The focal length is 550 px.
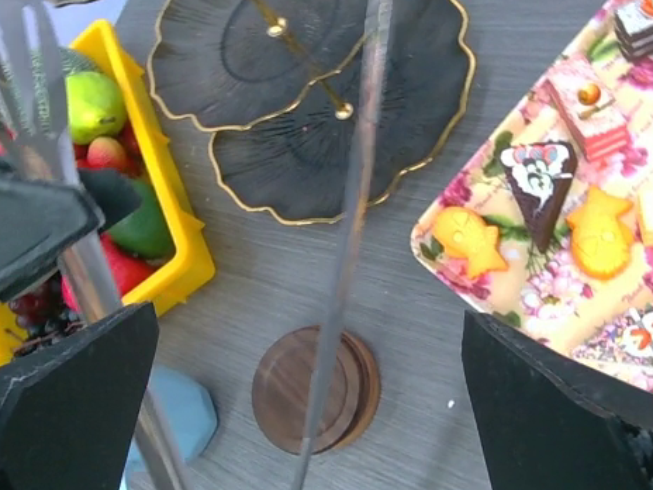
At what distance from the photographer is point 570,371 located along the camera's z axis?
0.100 metres

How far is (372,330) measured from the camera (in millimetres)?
418

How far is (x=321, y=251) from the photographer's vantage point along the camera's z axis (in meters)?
0.463

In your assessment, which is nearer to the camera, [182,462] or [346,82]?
[182,462]

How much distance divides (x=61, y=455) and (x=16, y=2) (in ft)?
0.469

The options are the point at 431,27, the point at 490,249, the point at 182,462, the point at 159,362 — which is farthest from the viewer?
the point at 159,362

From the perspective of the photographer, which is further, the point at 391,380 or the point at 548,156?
the point at 391,380

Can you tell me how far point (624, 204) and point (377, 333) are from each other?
18.8 centimetres

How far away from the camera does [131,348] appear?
13.3cm

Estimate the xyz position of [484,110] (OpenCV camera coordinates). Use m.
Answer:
(0.125, -0.106, 0.439)

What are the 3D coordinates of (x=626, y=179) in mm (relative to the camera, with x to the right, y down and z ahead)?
(199, -43, 367)

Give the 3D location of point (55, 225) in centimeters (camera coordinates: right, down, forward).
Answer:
(-8.7, -0.6, 17.4)

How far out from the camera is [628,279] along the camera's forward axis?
34.7 cm

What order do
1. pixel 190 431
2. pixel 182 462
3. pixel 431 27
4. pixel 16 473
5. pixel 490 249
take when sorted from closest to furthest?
1. pixel 16 473
2. pixel 182 462
3. pixel 490 249
4. pixel 190 431
5. pixel 431 27

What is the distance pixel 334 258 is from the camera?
45.4 cm

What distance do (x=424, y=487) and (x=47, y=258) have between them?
28.9cm

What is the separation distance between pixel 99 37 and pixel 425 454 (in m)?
0.565

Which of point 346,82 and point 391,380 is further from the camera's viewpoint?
point 346,82

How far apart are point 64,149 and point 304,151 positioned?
321 mm

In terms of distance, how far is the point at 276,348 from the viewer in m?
0.415

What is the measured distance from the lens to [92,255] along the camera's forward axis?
0.194 metres

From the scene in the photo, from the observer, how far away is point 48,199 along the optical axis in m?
0.173

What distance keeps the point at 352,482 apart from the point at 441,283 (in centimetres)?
15.5
